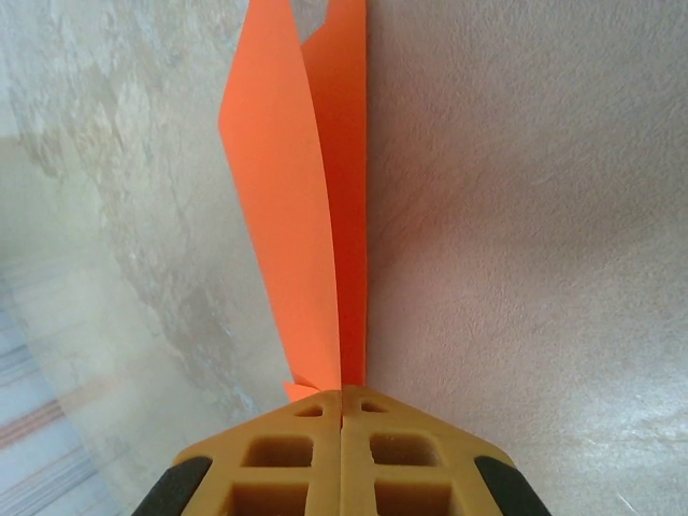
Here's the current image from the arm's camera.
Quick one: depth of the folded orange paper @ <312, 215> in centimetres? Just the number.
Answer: 14.3
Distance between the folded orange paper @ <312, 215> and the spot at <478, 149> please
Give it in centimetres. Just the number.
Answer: 6.0
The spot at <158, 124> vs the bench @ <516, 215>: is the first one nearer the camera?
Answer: No.
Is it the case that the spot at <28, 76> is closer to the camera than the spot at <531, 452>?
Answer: No.
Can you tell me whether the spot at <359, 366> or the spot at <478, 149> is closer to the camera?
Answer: spot at <478, 149>
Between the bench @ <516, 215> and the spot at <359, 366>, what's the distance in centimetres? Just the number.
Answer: 7.3
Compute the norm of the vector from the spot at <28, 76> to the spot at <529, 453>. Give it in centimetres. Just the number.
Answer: 35.1
